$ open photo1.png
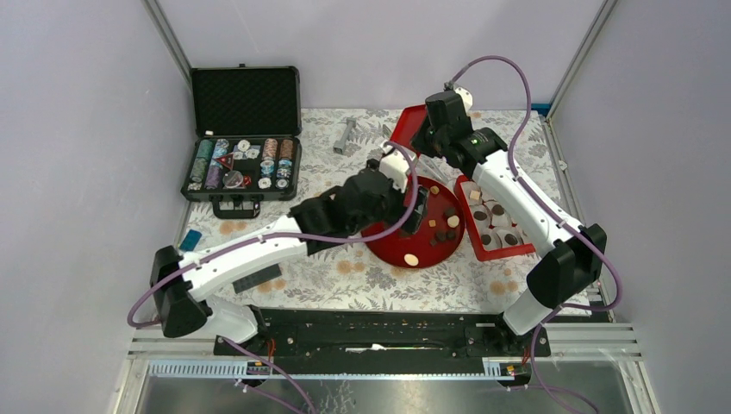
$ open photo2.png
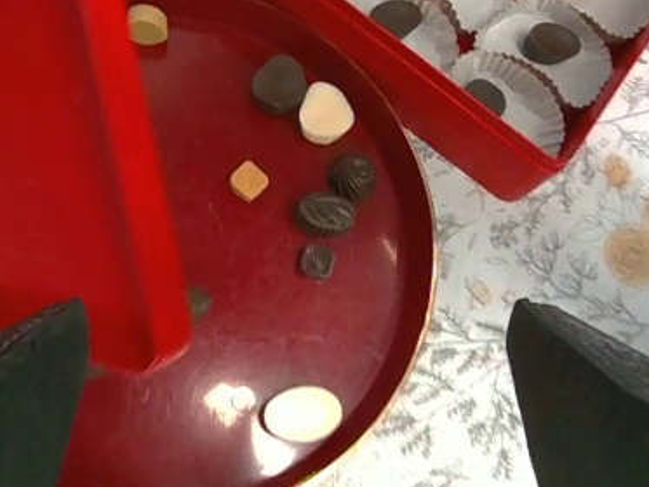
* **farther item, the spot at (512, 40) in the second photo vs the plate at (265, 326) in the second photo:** spot at (512, 40) in the second photo
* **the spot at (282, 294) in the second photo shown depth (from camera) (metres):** 0.42
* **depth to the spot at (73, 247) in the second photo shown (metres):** 0.19
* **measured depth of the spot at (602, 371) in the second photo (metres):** 0.10
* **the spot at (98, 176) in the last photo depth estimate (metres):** 0.17
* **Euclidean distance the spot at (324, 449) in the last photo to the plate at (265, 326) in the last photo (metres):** 0.07
